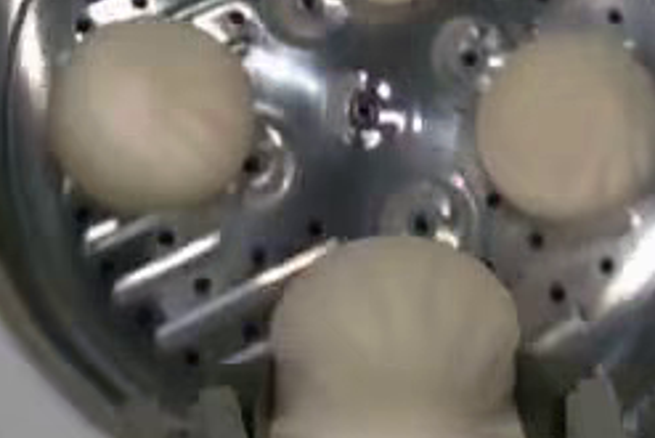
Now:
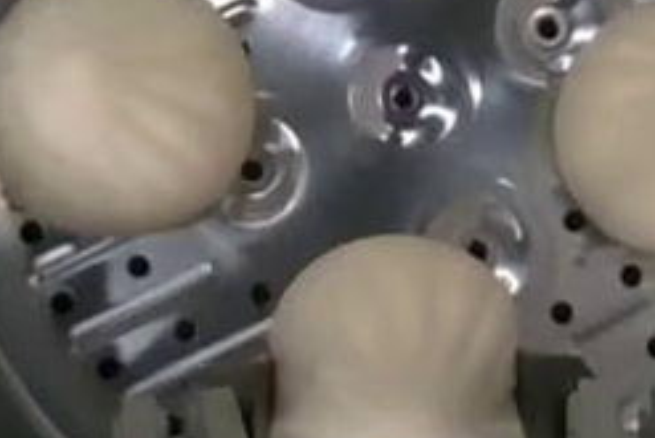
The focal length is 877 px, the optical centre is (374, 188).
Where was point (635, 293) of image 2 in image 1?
[539, 253]
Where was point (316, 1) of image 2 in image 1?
[298, 40]
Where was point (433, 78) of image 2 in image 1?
[385, 94]
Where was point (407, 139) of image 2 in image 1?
[366, 139]
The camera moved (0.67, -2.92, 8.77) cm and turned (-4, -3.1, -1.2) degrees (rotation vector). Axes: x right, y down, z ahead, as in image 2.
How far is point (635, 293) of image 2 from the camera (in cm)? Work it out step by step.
In image 1: (539, 253)
Lens distortion: small
Without the rotation = (539, 253) rotated by (4, 3.1, 1.2) degrees = (587, 196)
Parallax in y = 196 - 293 = -97 px
Pixels from centre = 196 - 188 = 8 px
Depth = (focal length · move down - pixels from centre · move ahead) / parallax = (877 · (-2.92) - 8 · 8.77) / (-97) = (-2560.84 - 70.16) / (-97) = -2631 / (-97) = 27.1 cm
